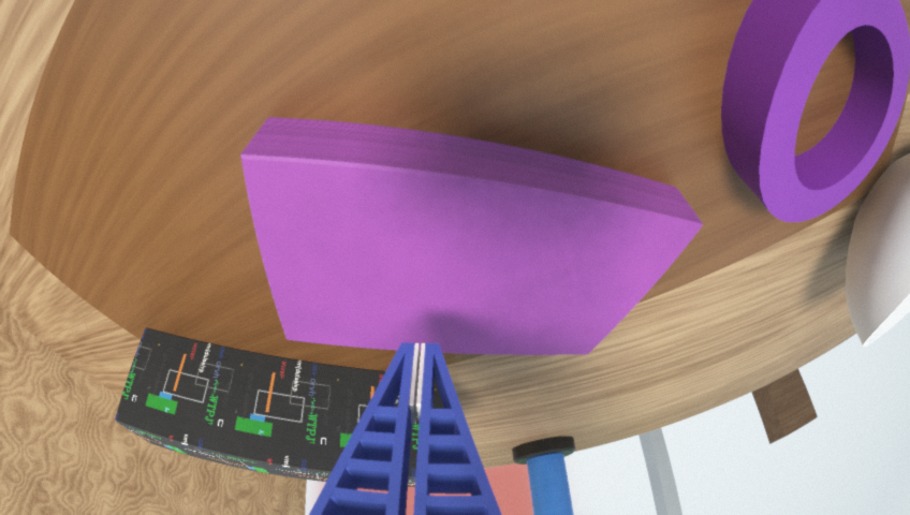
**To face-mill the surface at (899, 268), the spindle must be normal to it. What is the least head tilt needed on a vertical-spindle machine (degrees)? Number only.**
84

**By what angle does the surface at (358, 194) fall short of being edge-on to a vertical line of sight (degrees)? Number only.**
90

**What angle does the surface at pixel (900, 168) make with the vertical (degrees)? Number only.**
50

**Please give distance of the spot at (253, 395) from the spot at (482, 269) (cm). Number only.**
16.6

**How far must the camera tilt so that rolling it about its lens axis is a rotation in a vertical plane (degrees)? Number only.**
42

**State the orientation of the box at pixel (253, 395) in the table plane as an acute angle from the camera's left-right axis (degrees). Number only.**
17

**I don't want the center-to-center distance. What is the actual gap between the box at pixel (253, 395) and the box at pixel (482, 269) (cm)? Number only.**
7.0

